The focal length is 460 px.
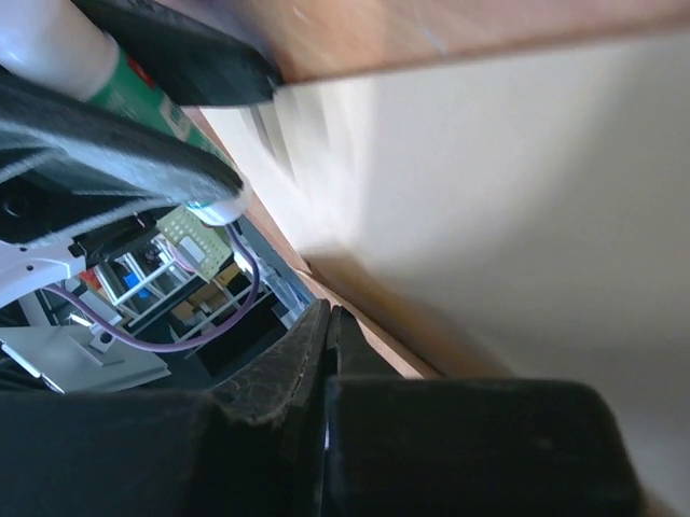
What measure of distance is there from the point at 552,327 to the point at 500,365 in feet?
0.102

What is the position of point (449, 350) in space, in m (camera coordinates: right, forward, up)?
(0.028, 0.126, -0.025)

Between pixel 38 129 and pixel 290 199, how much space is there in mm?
96

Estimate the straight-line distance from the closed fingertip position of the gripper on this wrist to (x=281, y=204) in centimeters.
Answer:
6.0

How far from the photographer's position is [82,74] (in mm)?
87

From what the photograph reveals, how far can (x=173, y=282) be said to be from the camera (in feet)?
13.779

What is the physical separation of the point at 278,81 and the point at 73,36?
41mm

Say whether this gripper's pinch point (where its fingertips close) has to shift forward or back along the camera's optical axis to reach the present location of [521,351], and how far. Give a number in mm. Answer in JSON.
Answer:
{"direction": "back", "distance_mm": 58}

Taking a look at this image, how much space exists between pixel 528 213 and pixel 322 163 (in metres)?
0.067

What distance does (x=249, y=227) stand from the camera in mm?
437

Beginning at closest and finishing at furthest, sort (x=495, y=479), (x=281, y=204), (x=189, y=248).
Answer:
(x=495, y=479), (x=281, y=204), (x=189, y=248)

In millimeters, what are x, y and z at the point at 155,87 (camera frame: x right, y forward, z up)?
(-42, 103, 38)

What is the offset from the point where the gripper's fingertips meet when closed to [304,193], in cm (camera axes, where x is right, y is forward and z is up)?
(-0.8, 0.1, 3.8)

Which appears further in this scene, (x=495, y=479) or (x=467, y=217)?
(x=467, y=217)

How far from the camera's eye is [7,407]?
0.034 m

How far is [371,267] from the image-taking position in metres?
0.138

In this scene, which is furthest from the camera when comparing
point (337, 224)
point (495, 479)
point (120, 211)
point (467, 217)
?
point (337, 224)

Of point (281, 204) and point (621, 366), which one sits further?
point (281, 204)

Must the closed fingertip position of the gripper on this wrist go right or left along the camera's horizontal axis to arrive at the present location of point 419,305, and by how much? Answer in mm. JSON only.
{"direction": "right", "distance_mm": 24}

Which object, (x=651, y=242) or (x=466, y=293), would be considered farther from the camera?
(x=466, y=293)

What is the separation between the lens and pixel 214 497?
0.040m

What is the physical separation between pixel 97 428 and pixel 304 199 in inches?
5.01

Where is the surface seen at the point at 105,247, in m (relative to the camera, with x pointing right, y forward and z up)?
(-0.235, 0.454, 0.011)

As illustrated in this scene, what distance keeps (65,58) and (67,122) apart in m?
0.011

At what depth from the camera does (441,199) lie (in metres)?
0.078

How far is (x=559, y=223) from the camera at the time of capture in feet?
0.189

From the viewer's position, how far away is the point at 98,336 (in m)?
0.951
